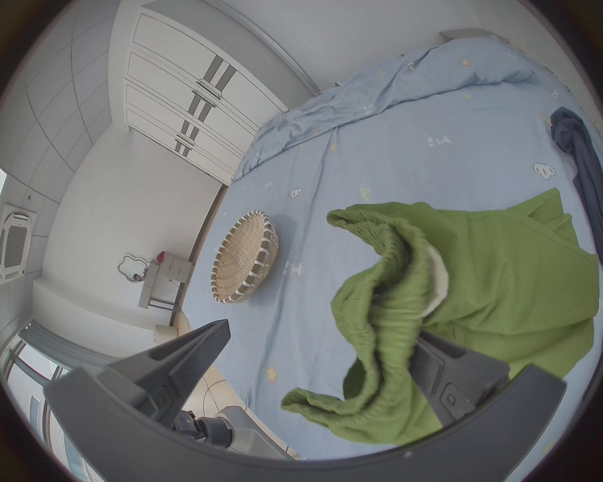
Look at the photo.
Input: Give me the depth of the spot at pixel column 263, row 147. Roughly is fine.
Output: ~79 cm
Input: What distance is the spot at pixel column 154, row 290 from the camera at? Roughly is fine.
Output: ~224 cm
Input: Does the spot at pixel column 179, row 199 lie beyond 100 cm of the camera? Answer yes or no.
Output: yes
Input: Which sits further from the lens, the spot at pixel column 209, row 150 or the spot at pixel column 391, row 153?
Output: the spot at pixel column 209, row 150
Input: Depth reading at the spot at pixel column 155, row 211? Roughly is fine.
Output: ~219 cm
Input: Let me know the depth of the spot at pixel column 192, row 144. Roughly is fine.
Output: ~147 cm
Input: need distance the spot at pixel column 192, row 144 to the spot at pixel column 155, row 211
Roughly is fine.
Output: ~157 cm
